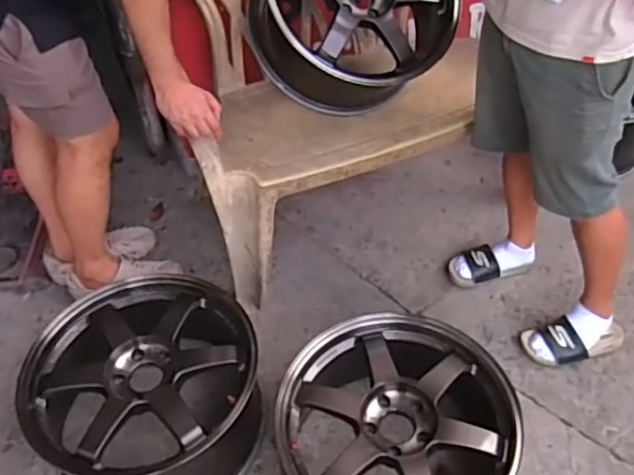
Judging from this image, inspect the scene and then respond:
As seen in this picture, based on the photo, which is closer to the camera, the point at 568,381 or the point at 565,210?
the point at 565,210

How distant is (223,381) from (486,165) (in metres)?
1.19

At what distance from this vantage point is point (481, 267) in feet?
5.83

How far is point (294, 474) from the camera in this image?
122.9 cm

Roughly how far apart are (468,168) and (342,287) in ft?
2.26

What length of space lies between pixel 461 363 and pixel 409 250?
59.5cm

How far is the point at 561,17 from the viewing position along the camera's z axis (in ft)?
3.84

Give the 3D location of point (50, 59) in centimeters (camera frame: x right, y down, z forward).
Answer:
(-55.3, -37.2, 131.2)

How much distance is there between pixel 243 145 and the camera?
1615mm

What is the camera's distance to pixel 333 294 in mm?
1816

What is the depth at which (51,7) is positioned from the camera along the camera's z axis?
1.27 metres

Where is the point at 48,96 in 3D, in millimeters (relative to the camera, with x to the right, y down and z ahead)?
(-569, -300, 1344)

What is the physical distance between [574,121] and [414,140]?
462mm

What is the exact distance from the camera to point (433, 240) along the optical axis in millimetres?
1930

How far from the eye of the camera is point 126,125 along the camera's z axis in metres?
2.17

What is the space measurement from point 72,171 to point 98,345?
1.394 feet

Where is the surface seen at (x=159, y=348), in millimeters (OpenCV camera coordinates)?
(-345, 243, 1411)

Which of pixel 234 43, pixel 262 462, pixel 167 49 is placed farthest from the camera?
pixel 234 43

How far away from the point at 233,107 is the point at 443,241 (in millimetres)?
749

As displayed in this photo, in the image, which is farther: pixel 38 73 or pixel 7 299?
pixel 7 299

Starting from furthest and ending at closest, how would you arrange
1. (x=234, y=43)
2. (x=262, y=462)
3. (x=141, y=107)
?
(x=141, y=107)
(x=234, y=43)
(x=262, y=462)

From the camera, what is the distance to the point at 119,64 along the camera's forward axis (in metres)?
2.02

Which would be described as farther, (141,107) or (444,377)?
(141,107)
